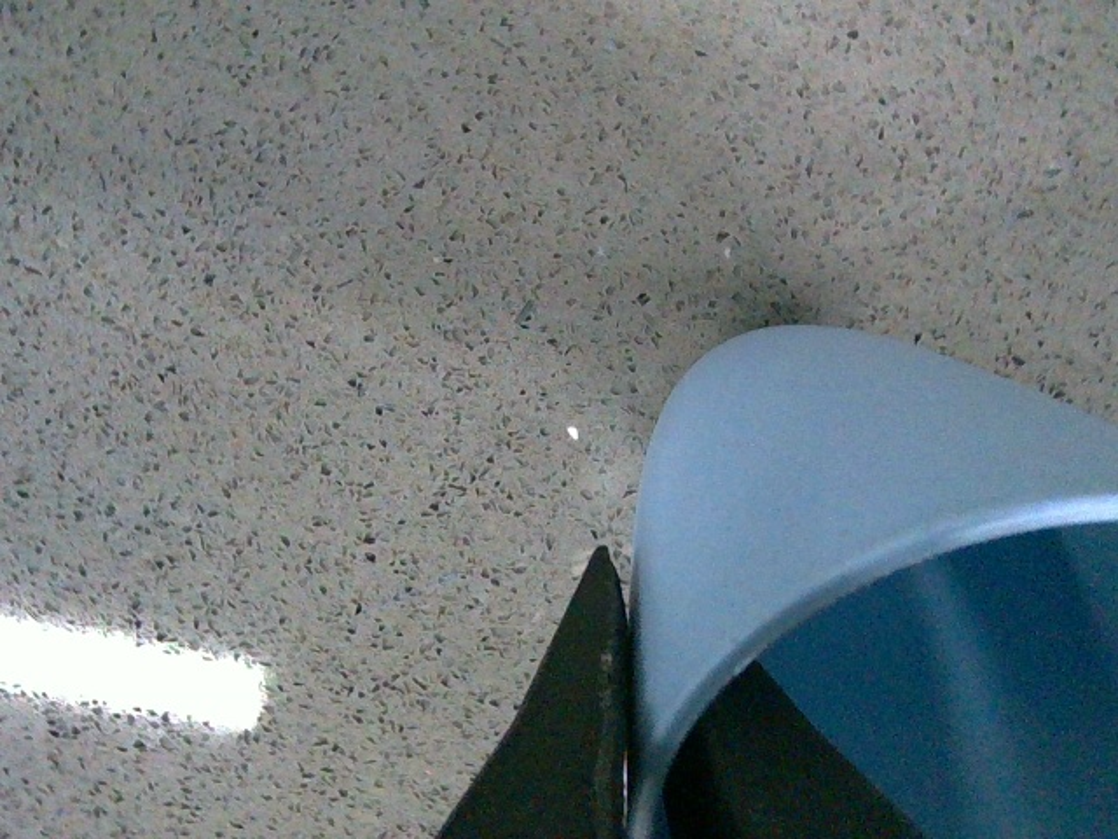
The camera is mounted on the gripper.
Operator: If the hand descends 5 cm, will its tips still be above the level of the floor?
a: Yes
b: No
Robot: a
